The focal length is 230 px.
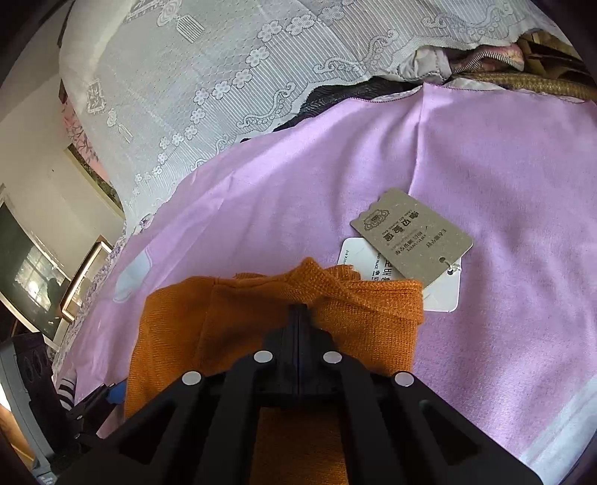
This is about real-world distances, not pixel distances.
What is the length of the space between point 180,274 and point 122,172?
0.735 meters

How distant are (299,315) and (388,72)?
389 millimetres

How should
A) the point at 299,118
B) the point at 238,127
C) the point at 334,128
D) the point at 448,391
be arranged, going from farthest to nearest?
the point at 238,127 > the point at 299,118 > the point at 334,128 > the point at 448,391

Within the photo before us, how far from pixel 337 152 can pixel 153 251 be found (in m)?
0.304

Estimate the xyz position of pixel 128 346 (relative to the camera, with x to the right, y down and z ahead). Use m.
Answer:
(-0.218, 0.117, 0.211)

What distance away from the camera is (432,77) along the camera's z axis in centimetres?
23.8

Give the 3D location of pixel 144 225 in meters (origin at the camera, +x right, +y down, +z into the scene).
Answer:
(-0.523, -0.094, 0.633)

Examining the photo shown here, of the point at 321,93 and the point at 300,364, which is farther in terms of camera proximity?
the point at 321,93

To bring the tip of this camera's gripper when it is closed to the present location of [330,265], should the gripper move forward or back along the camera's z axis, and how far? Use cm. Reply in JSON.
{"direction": "forward", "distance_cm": 3.2}

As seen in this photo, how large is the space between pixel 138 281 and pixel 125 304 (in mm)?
47

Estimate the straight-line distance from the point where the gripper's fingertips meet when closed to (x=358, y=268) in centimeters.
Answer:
4.8

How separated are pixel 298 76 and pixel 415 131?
29.1cm

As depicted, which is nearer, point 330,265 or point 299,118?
point 330,265

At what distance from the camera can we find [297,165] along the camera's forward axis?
0.868ft

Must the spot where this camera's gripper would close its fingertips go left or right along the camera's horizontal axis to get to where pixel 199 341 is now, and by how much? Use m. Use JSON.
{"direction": "left", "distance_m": 0.063}

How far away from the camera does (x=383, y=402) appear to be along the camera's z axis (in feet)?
0.208

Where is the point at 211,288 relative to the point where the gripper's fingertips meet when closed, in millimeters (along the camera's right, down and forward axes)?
(-61, -13, 15)

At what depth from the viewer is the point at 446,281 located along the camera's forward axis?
102 millimetres

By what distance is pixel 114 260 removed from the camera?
25.11 inches

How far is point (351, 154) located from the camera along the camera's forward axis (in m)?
0.211

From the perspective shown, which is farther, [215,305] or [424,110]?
[424,110]

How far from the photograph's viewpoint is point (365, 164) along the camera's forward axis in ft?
0.640

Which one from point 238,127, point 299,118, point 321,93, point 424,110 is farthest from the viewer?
point 238,127

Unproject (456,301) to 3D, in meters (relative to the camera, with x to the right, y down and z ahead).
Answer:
(0.077, 0.024, 0.094)

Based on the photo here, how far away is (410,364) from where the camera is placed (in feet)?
0.278

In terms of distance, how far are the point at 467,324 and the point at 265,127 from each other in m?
0.499

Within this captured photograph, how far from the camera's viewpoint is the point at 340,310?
0.342 ft
